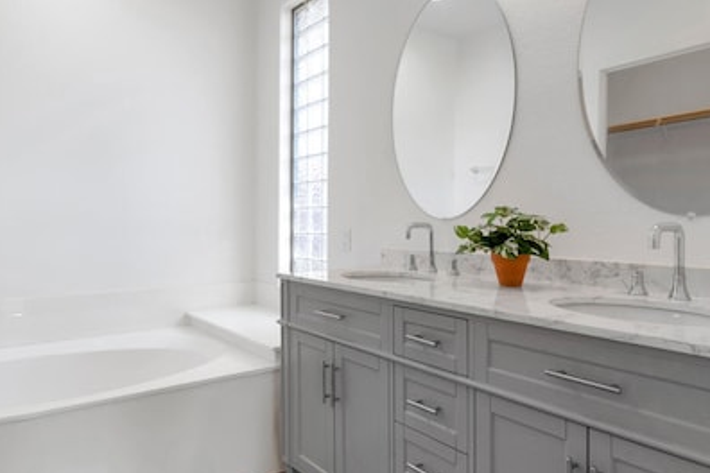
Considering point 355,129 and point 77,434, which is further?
point 355,129

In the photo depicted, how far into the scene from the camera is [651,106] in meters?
1.49

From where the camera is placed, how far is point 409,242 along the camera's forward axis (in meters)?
2.25

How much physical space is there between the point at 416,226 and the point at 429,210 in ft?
0.34

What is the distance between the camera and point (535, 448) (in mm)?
1160

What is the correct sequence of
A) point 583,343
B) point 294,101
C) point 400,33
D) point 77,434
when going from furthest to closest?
point 294,101 > point 400,33 > point 77,434 > point 583,343

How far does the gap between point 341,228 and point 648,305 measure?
155 centimetres

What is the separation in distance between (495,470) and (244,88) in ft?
9.20

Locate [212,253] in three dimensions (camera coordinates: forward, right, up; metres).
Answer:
(3.19, -0.94, -0.11)

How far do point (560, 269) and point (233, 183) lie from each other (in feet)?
7.30

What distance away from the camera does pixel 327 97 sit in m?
2.81

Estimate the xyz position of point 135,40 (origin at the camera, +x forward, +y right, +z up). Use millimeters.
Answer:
(2835, -1294, 1153)

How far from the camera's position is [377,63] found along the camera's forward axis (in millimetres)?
2391

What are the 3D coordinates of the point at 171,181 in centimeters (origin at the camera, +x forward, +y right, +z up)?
(300, -114, 34)

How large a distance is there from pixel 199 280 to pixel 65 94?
51.9 inches

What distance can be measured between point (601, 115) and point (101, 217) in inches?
98.5

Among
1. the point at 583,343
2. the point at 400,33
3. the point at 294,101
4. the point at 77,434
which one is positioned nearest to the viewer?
the point at 583,343

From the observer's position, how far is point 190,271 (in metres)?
3.10

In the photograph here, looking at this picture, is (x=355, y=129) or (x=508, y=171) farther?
(x=355, y=129)

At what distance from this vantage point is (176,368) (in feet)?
8.59

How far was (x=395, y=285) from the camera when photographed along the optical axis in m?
1.75

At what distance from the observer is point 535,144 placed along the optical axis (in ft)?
5.76

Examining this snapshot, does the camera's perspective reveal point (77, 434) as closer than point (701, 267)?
No
